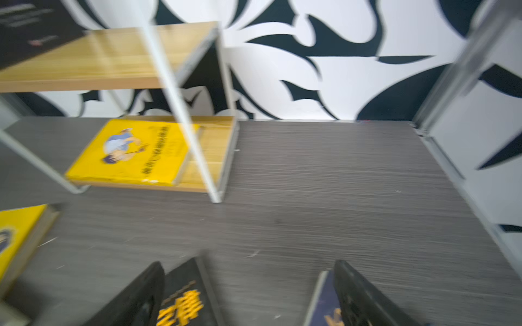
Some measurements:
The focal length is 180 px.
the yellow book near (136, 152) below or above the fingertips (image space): above
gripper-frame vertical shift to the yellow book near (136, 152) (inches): down: 2.0
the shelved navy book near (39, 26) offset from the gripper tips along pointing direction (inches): 9.9
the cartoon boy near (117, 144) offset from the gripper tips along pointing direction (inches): 11.4
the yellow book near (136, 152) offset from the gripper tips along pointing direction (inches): 10.5
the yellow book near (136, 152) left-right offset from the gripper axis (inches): left: 8.4
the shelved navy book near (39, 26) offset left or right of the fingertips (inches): left: 11.4
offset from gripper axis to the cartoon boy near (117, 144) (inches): left: 10.4, down: 1.8
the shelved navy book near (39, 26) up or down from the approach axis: up
